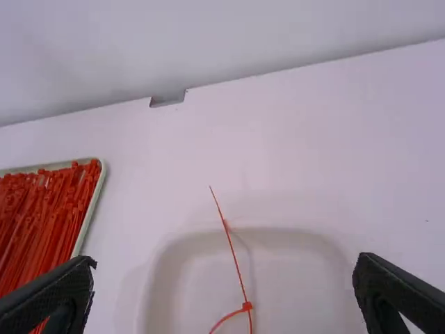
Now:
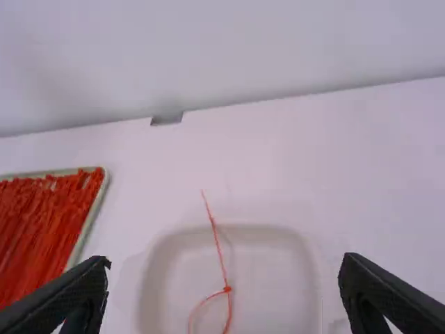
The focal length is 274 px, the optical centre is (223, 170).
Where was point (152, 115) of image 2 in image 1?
[152, 95]
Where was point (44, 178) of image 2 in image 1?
[37, 173]
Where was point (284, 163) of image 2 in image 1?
[308, 146]
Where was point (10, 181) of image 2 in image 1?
[1, 177]
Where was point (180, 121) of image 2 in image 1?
[182, 100]
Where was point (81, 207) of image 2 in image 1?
[76, 206]
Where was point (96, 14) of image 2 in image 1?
out of view
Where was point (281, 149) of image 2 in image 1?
[303, 129]
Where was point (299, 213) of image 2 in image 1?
[329, 209]
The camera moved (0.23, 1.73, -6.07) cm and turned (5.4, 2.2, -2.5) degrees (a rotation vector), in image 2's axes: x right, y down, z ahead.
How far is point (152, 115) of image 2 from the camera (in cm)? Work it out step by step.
In image 1: (152, 95)
Lens distortion: small
Without the rotation = (152, 95) rotated by (-5.4, -2.2, 2.5) degrees = (145, 118)
Shift in x = 145 - 152 = -7 px, too small to triangulate
Depth by eye: about 56.4 cm
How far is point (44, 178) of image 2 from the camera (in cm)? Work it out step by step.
In image 1: (37, 173)
Lens distortion: small
Without the rotation = (37, 173) rotated by (-5.4, -2.2, 2.5) degrees = (20, 191)
Shift in x = 20 - 44 = -24 px
Pixels from centre = 20 - 223 = -203 px
Depth = (focal length * move right - pixels from centre * move ahead) / shift = (274 * 0.23 - (-203) * (-6.07)) / (-24) = (63.02 - 1232.21) / (-24) = -1169.19 / (-24) = 48.7 cm
